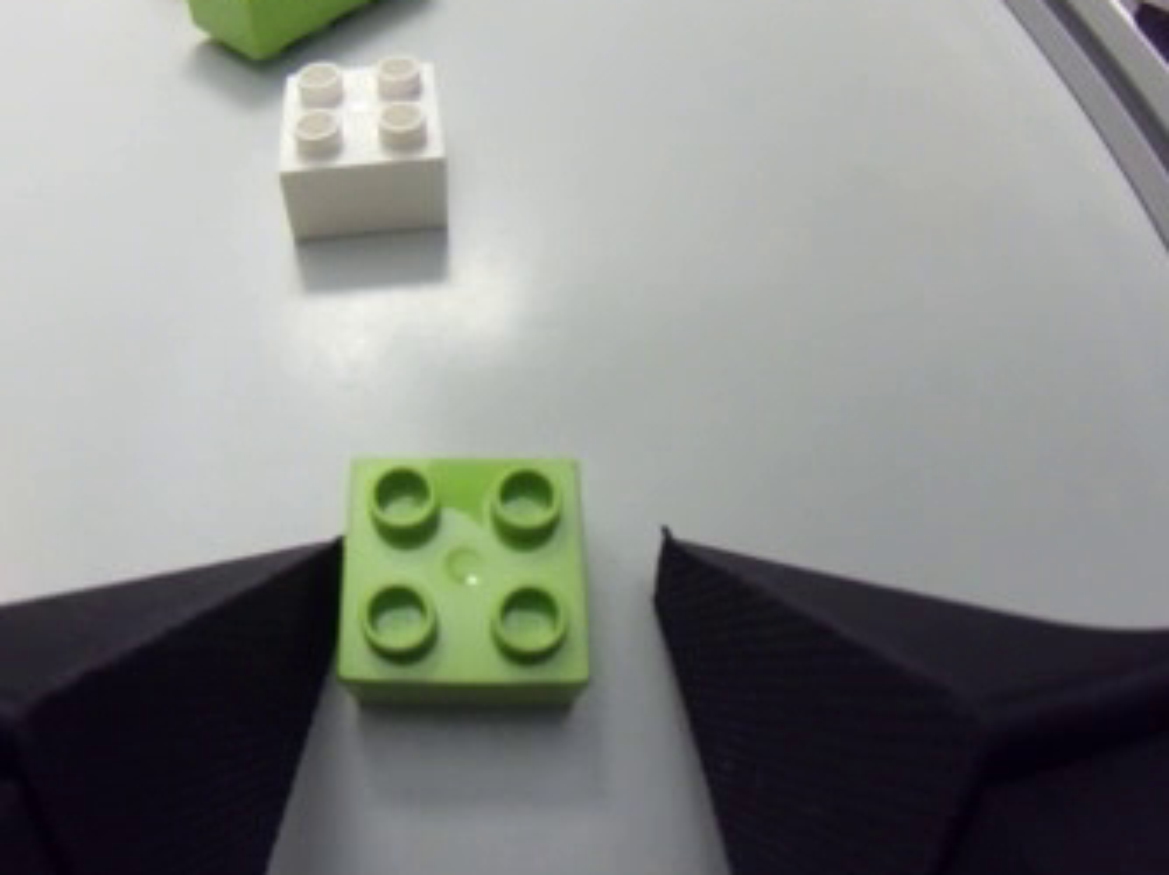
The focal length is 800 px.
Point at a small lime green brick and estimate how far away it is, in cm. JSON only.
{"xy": [467, 547], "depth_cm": 10.0}
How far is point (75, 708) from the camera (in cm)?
5.4
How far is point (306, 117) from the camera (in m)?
0.143
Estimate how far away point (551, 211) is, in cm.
16.1
